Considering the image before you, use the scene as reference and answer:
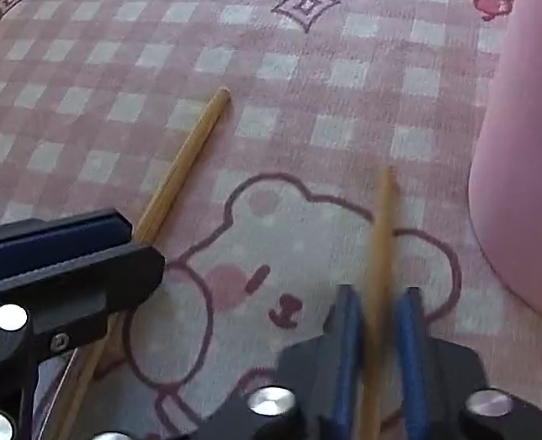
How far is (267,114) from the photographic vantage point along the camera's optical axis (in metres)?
0.160

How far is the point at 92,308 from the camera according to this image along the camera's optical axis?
0.368 feet

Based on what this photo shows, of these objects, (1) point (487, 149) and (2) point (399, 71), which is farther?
(2) point (399, 71)

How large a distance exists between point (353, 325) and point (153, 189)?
78 mm

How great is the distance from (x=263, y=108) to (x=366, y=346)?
0.081m

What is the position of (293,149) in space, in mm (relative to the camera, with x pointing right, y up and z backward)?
(6, 21, -152)

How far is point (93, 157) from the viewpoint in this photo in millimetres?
163

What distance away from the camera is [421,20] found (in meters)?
0.170

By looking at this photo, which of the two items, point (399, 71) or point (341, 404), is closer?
point (341, 404)

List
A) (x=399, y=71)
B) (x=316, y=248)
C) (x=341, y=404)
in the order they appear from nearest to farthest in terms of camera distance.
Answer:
(x=341, y=404)
(x=316, y=248)
(x=399, y=71)

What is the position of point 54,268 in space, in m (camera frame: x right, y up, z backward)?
(-0.050, -0.012, -0.112)

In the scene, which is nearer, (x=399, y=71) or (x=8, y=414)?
(x=8, y=414)

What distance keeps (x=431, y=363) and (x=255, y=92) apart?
107 mm

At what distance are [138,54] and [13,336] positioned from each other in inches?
4.86

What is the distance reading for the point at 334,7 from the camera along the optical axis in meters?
0.179

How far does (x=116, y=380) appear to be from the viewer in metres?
0.129

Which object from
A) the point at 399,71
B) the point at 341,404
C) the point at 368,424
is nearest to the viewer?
the point at 341,404

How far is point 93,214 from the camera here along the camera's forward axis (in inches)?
5.28

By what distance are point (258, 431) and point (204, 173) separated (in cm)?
9.2

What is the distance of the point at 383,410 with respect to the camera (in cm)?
11.4

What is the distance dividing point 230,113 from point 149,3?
2.93 inches

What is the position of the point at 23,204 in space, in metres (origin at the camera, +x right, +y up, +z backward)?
(-0.083, 0.003, -0.160)

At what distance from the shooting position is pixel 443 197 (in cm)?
13.7
